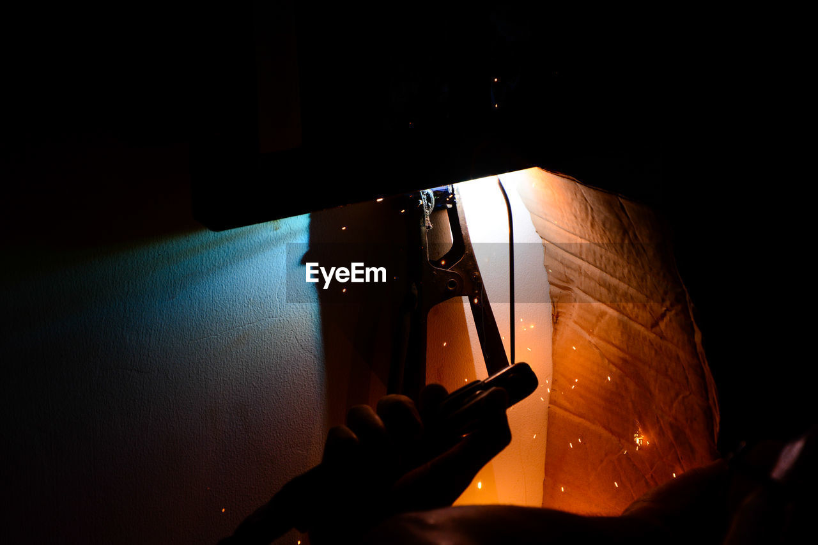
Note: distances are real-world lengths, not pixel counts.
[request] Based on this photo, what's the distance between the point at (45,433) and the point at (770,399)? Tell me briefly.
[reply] Somewhere around 28.1 inches.
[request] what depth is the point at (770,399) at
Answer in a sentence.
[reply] The point at (770,399) sits about 18.5 inches away.
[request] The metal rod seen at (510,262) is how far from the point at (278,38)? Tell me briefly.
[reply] About 16.2 inches.
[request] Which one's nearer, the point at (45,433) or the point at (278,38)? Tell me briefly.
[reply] Looks like the point at (45,433).
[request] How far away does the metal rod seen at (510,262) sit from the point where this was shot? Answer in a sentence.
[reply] It's about 21.0 inches away.
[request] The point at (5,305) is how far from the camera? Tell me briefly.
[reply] 18.9 inches from the camera.
